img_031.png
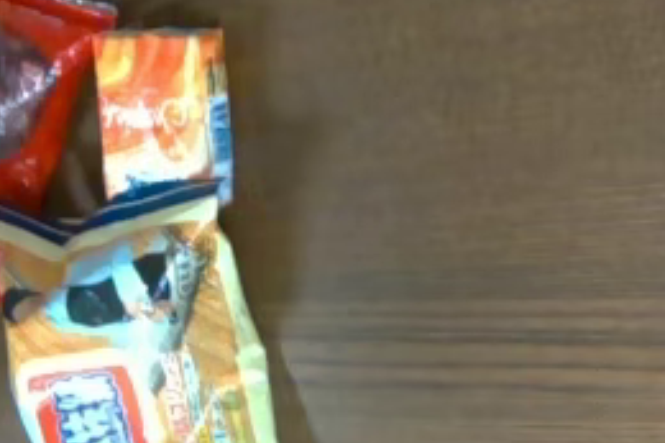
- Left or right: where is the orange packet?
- left
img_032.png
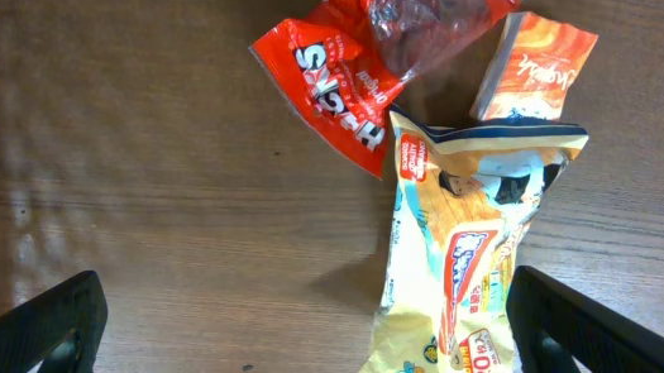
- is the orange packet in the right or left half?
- right
